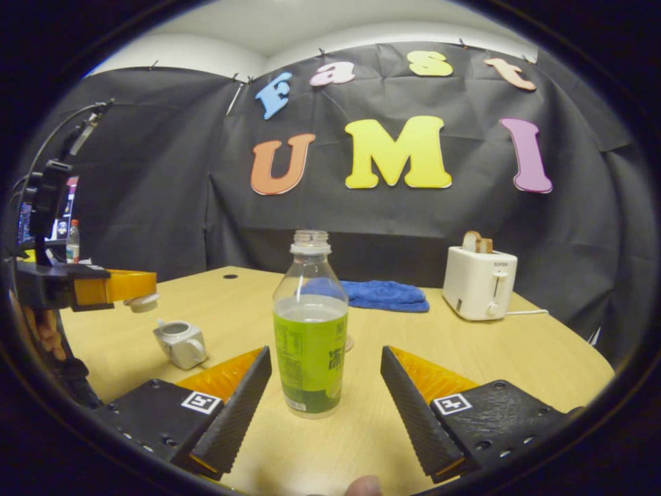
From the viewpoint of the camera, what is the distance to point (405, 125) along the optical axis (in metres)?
0.63

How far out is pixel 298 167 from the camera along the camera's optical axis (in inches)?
32.87

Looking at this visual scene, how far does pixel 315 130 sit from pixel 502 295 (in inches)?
34.99

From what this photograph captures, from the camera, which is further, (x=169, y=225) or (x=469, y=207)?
(x=169, y=225)

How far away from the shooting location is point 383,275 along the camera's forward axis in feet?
2.29

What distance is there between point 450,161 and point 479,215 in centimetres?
19.6

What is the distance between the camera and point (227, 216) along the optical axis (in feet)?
3.09

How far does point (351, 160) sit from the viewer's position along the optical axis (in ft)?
2.41

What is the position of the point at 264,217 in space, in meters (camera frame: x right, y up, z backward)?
(-0.264, 0.146, -0.887)

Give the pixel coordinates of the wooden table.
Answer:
[507, 359]

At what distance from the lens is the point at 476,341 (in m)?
0.30

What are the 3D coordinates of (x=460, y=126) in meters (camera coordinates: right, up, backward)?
(0.405, 0.444, -0.526)

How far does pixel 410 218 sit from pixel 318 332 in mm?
580

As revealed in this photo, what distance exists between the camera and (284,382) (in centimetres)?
15.9

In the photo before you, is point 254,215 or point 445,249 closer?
point 445,249

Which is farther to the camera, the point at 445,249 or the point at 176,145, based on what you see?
the point at 176,145

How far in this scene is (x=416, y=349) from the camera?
0.29m

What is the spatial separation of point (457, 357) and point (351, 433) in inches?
8.14
